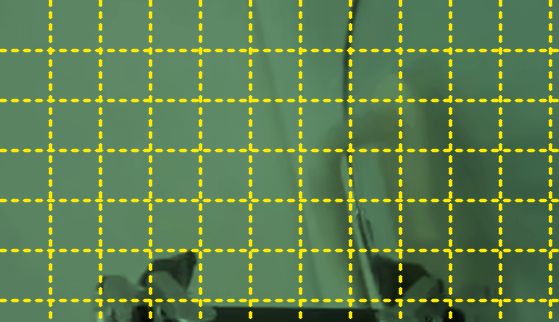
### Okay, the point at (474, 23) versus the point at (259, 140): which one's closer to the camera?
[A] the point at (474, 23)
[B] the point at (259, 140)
[A] the point at (474, 23)

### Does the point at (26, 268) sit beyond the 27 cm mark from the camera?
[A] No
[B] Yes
[B] Yes

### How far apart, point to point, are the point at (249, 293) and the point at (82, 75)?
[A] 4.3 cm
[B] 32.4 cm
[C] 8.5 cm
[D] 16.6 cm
[B] 32.4 cm

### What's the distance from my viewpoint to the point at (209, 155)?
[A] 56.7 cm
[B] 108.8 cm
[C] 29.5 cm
[A] 56.7 cm

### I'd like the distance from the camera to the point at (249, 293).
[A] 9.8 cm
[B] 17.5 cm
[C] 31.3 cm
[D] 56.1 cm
[D] 56.1 cm

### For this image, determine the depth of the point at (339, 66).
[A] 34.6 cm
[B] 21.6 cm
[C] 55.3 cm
[A] 34.6 cm

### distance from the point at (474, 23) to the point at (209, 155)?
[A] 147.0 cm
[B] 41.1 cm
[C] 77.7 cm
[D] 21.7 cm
[B] 41.1 cm

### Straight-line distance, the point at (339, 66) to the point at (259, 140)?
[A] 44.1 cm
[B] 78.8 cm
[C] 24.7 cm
[C] 24.7 cm

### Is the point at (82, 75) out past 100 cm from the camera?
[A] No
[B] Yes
[A] No

